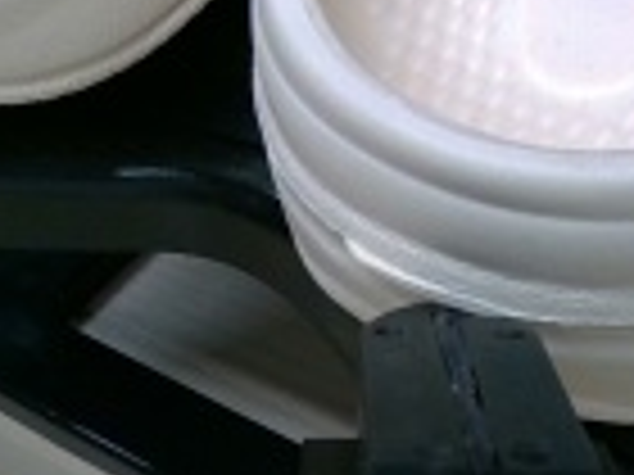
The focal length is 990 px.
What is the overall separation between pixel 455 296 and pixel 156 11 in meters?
0.09

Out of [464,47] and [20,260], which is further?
[20,260]

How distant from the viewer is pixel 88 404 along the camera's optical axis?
268 mm

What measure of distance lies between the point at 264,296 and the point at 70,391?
6.9 cm

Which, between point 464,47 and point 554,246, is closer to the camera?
point 554,246

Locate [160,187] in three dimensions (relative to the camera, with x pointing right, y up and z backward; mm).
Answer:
(-28, 9, -182)

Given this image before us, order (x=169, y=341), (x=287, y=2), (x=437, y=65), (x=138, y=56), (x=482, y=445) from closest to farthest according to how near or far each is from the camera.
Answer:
(x=482, y=445) → (x=287, y=2) → (x=437, y=65) → (x=138, y=56) → (x=169, y=341)

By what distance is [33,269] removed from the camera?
30.7cm

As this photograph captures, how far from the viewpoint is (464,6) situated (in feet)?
0.47

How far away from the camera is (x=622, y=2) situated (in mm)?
134

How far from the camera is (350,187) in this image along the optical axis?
0.11 meters

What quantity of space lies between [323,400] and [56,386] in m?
0.07

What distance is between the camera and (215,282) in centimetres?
31.5

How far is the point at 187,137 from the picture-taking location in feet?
0.60

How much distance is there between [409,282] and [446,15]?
0.149ft

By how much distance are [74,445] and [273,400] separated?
0.06m

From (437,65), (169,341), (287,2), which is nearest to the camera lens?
(287,2)

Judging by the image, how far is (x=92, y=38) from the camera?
172mm

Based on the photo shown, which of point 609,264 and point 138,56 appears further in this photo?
point 138,56

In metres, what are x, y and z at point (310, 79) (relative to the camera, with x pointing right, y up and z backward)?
(-0.001, 0.017, -0.110)

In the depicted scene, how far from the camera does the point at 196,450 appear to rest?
0.26 meters

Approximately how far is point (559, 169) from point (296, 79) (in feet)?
0.11

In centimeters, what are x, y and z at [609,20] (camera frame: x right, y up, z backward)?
(3.9, 2.9, -13.4)
